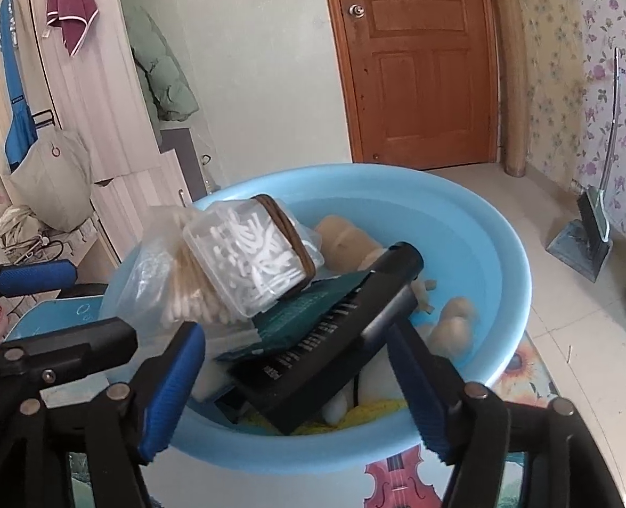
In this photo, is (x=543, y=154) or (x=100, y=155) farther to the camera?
(x=543, y=154)

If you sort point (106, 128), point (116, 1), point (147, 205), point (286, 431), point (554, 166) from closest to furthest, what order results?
point (286, 431), point (116, 1), point (106, 128), point (147, 205), point (554, 166)

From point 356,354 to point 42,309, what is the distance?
0.436m

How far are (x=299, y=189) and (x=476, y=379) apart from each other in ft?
0.722

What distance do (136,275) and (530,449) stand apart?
0.182 meters

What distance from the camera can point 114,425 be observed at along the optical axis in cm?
5.6

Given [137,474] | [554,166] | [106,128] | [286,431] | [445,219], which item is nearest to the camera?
[137,474]

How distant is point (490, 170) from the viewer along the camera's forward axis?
1.605 meters

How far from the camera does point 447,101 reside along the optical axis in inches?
57.38

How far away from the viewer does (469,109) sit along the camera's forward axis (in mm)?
1484

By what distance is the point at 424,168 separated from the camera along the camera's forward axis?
1.680 meters

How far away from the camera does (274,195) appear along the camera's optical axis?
0.281 m

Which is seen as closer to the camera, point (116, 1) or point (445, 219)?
point (445, 219)

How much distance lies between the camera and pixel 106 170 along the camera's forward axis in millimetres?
844

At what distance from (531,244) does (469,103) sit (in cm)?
84.7

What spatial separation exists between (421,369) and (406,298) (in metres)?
0.066

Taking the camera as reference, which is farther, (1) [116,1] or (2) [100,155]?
(2) [100,155]

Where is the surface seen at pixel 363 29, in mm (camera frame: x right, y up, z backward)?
(246, 1032, -1240)

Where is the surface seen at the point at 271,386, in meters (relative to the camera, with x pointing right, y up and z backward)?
(-0.016, -0.052, -0.120)

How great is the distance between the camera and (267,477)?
159 mm

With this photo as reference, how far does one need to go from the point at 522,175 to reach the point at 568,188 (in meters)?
0.355

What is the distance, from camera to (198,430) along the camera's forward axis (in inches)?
3.83

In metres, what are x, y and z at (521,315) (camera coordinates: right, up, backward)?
(0.088, -0.026, -0.115)
